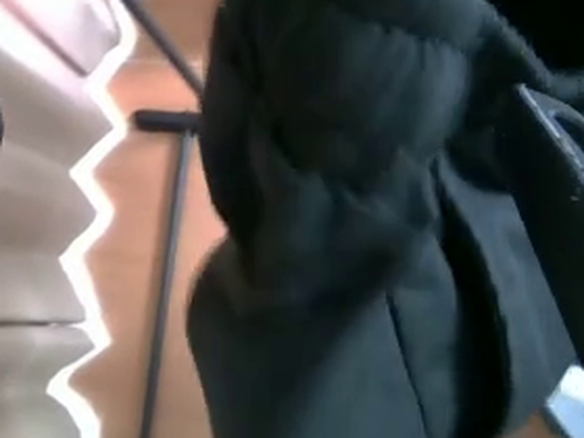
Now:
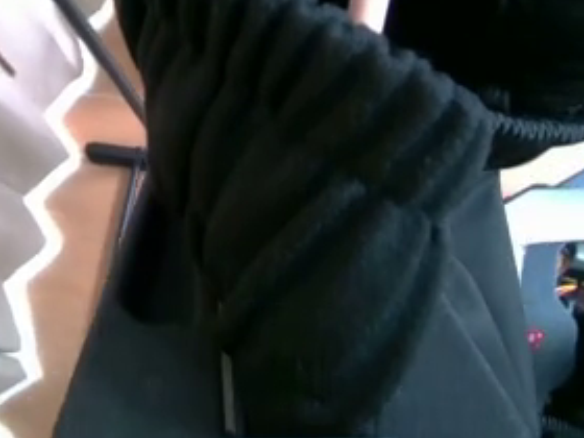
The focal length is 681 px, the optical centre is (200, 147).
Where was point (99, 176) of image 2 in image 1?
[147, 143]
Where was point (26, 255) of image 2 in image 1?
[78, 228]
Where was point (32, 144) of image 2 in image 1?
[75, 117]
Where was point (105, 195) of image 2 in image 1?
[155, 162]
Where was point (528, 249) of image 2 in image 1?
out of view
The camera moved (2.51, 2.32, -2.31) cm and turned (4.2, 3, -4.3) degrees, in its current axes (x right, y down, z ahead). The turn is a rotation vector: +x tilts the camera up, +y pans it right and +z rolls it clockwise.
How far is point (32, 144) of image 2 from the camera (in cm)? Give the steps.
Same point in image 1: (75, 117)
Lens distortion: small
With the camera's turn undone = (75, 117) rotated by (-4.2, -3, 4.3) degrees = (39, 156)
Shift in y = 156 − 144 = 12 px
Pixels from centre = 156 − 147 = 9 px
Depth = (focal length × move down − pixels from centre × move ahead) / shift = (681 × 2.32 − 9 × (-2.31)) / 12 = (1579.92 − (-20.79)) / 12 = 1600.71 / 12 = 133.4 cm
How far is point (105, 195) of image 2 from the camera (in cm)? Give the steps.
Same point in image 1: (155, 162)
Lens distortion: small
With the camera's turn undone = (155, 162) rotated by (-4.2, -3, 4.3) degrees = (116, 207)
Shift in y = 207 − 195 = 12 px
Pixels from centre = 207 − 147 = 60 px
Depth = (focal length × move down − pixels from centre × move ahead) / shift = (681 × 2.32 − 60 × (-2.31)) / 12 = (1579.92 − (-138.6)) / 12 = 1718.52 / 12 = 143.2 cm
